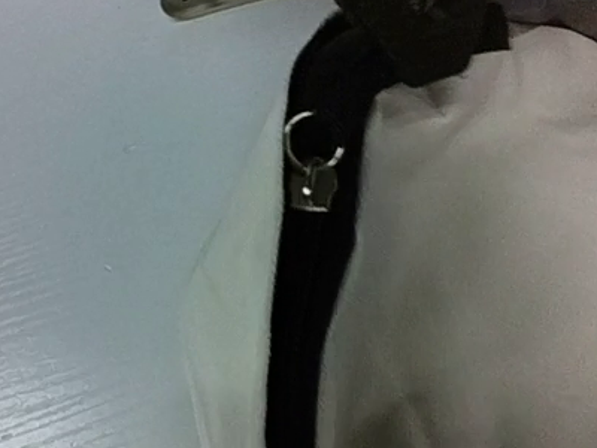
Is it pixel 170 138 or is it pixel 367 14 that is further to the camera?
pixel 170 138

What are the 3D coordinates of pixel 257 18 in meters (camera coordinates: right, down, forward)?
(-0.019, -0.105, 0.250)

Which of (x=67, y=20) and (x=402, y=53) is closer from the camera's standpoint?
(x=402, y=53)

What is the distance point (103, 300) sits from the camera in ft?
0.644

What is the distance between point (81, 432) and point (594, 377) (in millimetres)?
191

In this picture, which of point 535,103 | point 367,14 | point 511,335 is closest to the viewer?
point 367,14

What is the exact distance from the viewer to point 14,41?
21.5 centimetres

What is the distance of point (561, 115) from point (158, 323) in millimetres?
185

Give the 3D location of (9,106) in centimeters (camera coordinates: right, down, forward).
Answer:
(-13.1, -5.5, 20.7)

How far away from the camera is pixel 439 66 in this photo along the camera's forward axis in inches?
3.85

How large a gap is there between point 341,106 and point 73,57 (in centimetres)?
17.1

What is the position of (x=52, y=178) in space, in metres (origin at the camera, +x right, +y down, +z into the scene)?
(-0.105, -0.020, 0.204)

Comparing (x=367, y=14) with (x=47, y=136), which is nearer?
(x=367, y=14)

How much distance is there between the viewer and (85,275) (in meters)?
0.197

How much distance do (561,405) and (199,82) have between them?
0.659 feet

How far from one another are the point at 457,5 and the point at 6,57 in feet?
0.702

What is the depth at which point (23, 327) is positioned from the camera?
0.607ft

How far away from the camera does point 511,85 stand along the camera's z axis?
19.9 centimetres

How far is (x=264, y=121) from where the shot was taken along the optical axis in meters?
0.235

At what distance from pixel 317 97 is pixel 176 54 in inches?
6.08

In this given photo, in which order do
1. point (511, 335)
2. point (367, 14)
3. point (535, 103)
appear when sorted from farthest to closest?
1. point (535, 103)
2. point (511, 335)
3. point (367, 14)

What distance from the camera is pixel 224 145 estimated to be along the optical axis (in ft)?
0.745

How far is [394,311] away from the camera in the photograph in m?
0.192
